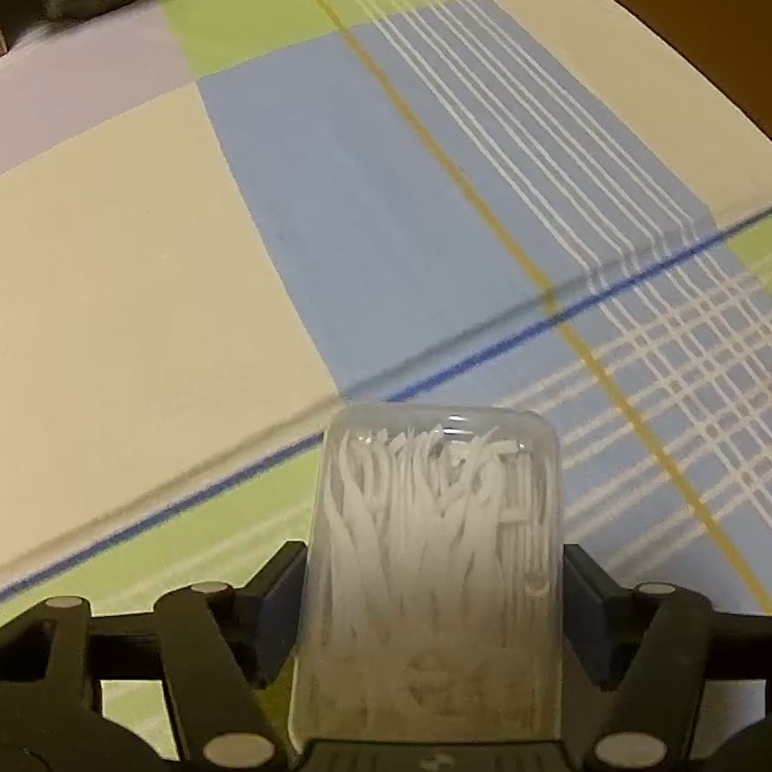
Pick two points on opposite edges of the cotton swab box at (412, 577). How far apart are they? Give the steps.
Real span ≈ 5.2 cm
Edges: (307, 573), (559, 583)
Span in the image = sqrt((559 - 307)^2 + (583 - 573)^2) = 252 px
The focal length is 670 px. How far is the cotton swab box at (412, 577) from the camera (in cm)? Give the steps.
Depth = focal length * real span / span in the image = 670 * 5.2 / 252 = 13.8 cm
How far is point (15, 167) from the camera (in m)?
0.225
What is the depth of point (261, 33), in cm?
26.3
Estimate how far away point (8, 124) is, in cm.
23.9
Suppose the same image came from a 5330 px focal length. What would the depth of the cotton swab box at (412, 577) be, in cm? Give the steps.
Depth = focal length * real span / span in the image = 5330 * 5.2 / 252 = 110.0 cm
